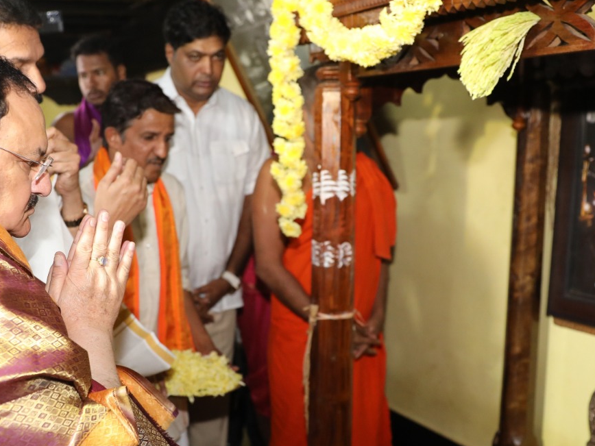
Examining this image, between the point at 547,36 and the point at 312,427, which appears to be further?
the point at 312,427

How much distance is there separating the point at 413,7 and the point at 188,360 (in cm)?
175

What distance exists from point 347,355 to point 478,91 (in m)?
1.22

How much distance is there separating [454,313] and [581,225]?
0.95 m

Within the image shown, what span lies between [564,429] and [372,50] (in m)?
2.11

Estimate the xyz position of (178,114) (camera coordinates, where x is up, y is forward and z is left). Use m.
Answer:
(0.61, 3.95, 0.67)

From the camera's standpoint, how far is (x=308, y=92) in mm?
4086

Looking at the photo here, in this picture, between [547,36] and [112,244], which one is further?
[547,36]

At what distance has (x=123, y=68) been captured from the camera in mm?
5266

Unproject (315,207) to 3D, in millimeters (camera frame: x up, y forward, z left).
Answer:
(59, 2731, -69)

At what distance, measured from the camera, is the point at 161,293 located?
311 centimetres

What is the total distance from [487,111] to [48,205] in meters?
2.26

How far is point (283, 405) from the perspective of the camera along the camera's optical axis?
3.36 meters

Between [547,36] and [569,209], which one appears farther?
[569,209]

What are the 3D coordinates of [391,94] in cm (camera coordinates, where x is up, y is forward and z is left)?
(50, 282, -37)

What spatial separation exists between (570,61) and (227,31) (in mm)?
1806

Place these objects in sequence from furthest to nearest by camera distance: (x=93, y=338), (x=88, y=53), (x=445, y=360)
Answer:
(x=88, y=53) → (x=445, y=360) → (x=93, y=338)

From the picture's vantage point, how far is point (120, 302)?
5.37ft

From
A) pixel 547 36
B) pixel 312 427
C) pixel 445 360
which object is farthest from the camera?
pixel 445 360

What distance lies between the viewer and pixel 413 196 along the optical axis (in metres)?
4.16

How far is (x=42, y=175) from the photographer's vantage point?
1.65m

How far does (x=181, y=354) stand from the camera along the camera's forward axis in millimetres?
3085

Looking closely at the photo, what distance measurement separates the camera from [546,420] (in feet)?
11.2
